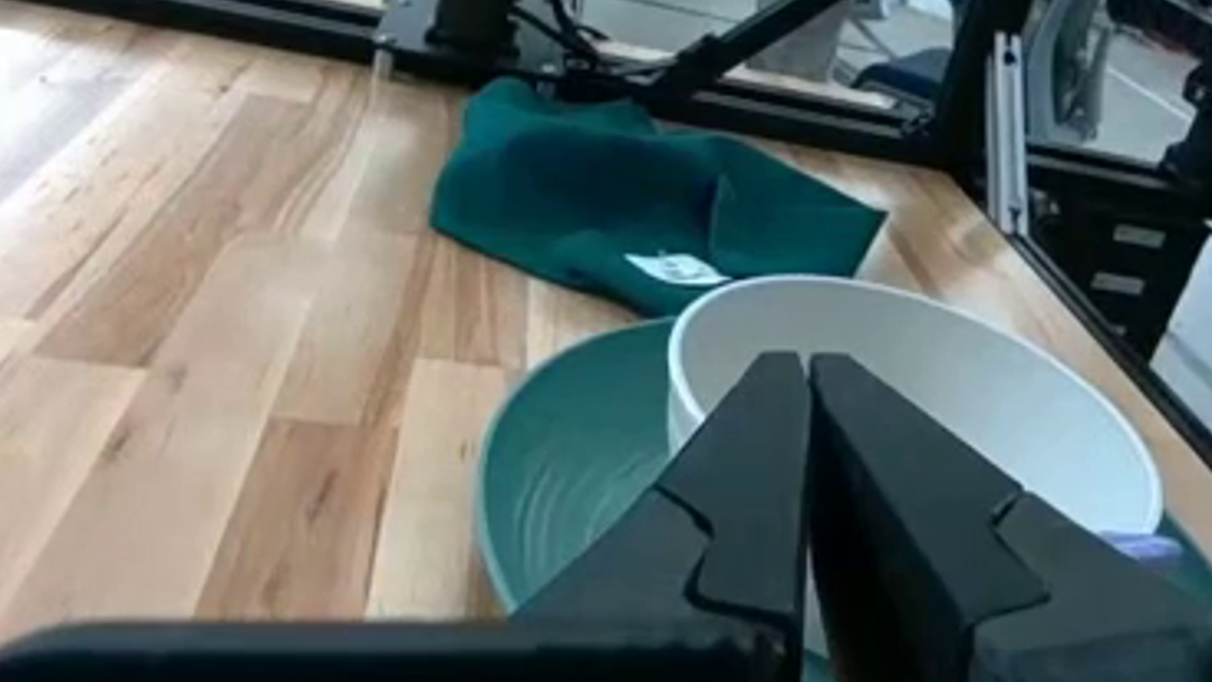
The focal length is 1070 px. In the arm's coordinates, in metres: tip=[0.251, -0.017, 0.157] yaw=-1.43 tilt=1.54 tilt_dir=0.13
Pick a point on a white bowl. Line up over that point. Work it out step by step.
White bowl: pixel (999, 393)
Where the gripper would land: below the picture
Gap right in the picture ≈ 0.118 m
Gap up in the picture ≈ 0.239 m
Picture right, in the arm's axes = (cos(yaw), sin(yaw)) = (cos(-1.43), sin(-1.43)) = (0.140, -0.990)
Picture up, in the arm's axes = (-sin(yaw), cos(yaw)) = (0.990, 0.140)
Move = gap right × picture right + gap up × picture up = 0.118 × (0.140, -0.990) + 0.239 × (0.990, 0.140) = (0.253, -0.083) m
New position = tip + move = (0.251, -0.017) + (0.253, -0.083) = (0.504, -0.100) m
Distance to move = √(0.253² + (-0.083)²) = 0.266 m
Lined up to begin with (within 0.02 m)? 0.266 ≥ 0.02, so no
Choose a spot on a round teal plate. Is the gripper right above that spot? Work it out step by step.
Round teal plate: pixel (574, 446)
Where the gripper would land: below the picture
Gap right in the picture ≈ -0.026 m
Gap up in the picture ≈ 0.221 m
Picture right, in the arm's axes = (cos(yaw), sin(yaw)) = (cos(-1.43), sin(-1.43)) = (0.140, -0.990)
Picture up, in the arm's axes = (-sin(yaw), cos(yaw)) = (0.990, 0.140)
Move = gap right × picture right + gap up × picture up = -0.026 × (0.140, -0.990) + 0.221 × (0.990, 0.140) = (0.215, 0.057) m
New position = tip + move = (0.251, -0.017) + (0.215, 0.057) = (0.466, 0.040) m
Distance to move = √(0.215² + 0.057²) = 0.222 m
Lined up (within 0.02 m)? 0.222 ≥ 0.02, so no
